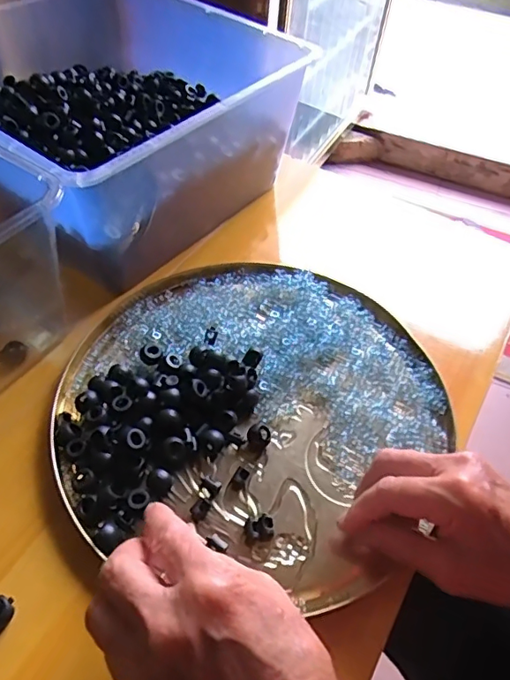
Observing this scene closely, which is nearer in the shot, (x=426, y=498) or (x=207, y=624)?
(x=207, y=624)

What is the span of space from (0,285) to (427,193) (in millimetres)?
1267

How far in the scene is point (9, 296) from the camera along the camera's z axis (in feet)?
1.462

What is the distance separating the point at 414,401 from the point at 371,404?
3.6cm

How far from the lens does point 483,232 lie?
1.416 m

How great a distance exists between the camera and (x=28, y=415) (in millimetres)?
395

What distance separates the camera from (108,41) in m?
0.658

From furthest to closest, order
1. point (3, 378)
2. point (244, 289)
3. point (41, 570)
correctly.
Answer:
point (244, 289)
point (3, 378)
point (41, 570)

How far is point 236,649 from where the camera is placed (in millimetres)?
219

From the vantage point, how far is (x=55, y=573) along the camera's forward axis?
0.323 meters

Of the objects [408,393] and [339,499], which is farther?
[408,393]

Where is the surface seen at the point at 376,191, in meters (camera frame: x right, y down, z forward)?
(0.351, -0.431, 1.497)

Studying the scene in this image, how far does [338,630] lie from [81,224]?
33.5 cm

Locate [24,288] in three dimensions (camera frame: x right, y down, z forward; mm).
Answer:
(-200, -45, 448)

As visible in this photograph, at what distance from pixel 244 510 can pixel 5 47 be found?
54.3 cm

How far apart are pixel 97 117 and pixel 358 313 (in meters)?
0.322

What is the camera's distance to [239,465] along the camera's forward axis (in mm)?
370

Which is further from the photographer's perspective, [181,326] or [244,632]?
[181,326]

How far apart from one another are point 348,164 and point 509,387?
79.3 cm

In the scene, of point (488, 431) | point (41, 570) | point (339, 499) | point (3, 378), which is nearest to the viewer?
point (41, 570)

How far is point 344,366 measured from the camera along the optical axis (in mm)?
424

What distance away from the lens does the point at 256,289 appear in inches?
18.53

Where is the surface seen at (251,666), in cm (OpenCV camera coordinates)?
(-0.1, 13.7, 21.8)
